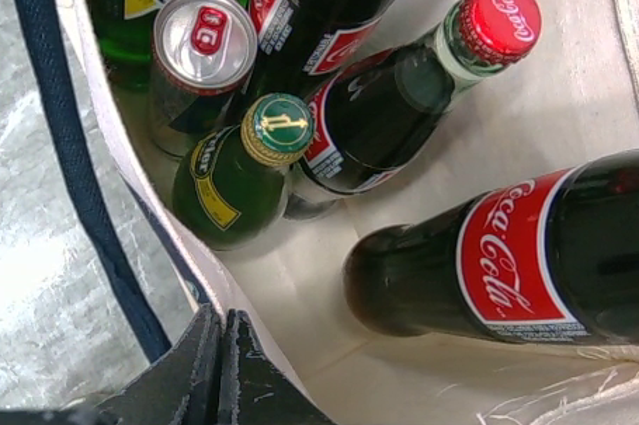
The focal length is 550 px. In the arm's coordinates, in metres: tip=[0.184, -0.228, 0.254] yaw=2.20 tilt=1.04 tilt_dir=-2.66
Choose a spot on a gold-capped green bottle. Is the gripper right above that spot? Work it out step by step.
Gold-capped green bottle: pixel (231, 178)
Spot straight below the gripper: (160, 328)
Gap right in the image ~ 0.021 m
Gap up in the image ~ 0.069 m
Image right, in the arm's axes = (cos(yaw), sin(yaw)) = (cos(2.20), sin(2.20)) = (-0.589, 0.808)
Image up, in the arm's axes = (-sin(yaw), cos(yaw)) = (-0.808, -0.589)
Move = gap right * image right + gap up * image up = 0.021 * (-0.589, 0.808) + 0.069 * (-0.808, -0.589) = (-0.068, -0.024) m
Goal = tip + move = (0.184, -0.228) + (-0.068, -0.024) = (0.116, -0.252) m
Length of the move = sqrt((-0.068)**2 + (-0.024)**2) = 0.072 m
Lined up (within 0.02 m)? 0.072 >= 0.02, so no
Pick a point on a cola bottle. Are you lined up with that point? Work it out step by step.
Cola bottle: pixel (580, 255)
Spot straight below the gripper: (160, 328)
Gap right in the image ~ 0.103 m
Gap up in the image ~ 0.019 m
Image right, in the arm's axes = (cos(yaw), sin(yaw)) = (cos(2.20), sin(2.20)) = (-0.589, 0.808)
Image up, in the arm's axes = (-sin(yaw), cos(yaw)) = (-0.808, -0.589)
Move = gap right * image right + gap up * image up = 0.103 * (-0.589, 0.808) + 0.019 * (-0.808, -0.589) = (-0.076, 0.072) m
Goal = tip + move = (0.184, -0.228) + (-0.076, 0.072) = (0.108, -0.156) m
Length of the move = sqrt((-0.076)**2 + 0.072**2) = 0.105 m
Lined up (within 0.02 m)? 0.105 >= 0.02, so no
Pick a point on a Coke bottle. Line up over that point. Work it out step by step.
Coke bottle: pixel (378, 111)
Spot straight below the gripper: (160, 328)
Gap right in the image ~ 0.076 m
Gap up in the image ~ 0.092 m
Image right, in the arm's axes = (cos(yaw), sin(yaw)) = (cos(2.20), sin(2.20)) = (-0.589, 0.808)
Image up, in the arm's axes = (-sin(yaw), cos(yaw)) = (-0.808, -0.589)
Move = gap right * image right + gap up * image up = 0.076 * (-0.589, 0.808) + 0.092 * (-0.808, -0.589) = (-0.119, 0.007) m
Goal = tip + move = (0.184, -0.228) + (-0.119, 0.007) = (0.065, -0.221) m
Length of the move = sqrt((-0.119)**2 + 0.007**2) = 0.119 m
Already lined up (within 0.02 m)? 0.119 >= 0.02, so no
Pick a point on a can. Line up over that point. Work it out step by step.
Can: pixel (205, 38)
Spot straight below the gripper: (160, 328)
Gap right in the image ~ 0.007 m
Gap up in the image ~ 0.139 m
Image right, in the arm's axes = (cos(yaw), sin(yaw)) = (cos(2.20), sin(2.20)) = (-0.589, 0.808)
Image up, in the arm's axes = (-sin(yaw), cos(yaw)) = (-0.808, -0.589)
Move = gap right * image right + gap up * image up = 0.007 * (-0.589, 0.808) + 0.139 * (-0.808, -0.589) = (-0.116, -0.076) m
Goal = tip + move = (0.184, -0.228) + (-0.116, -0.076) = (0.068, -0.304) m
Length of the move = sqrt((-0.116)**2 + (-0.076)**2) = 0.139 m
Already lined up (within 0.02 m)? 0.139 >= 0.02, so no
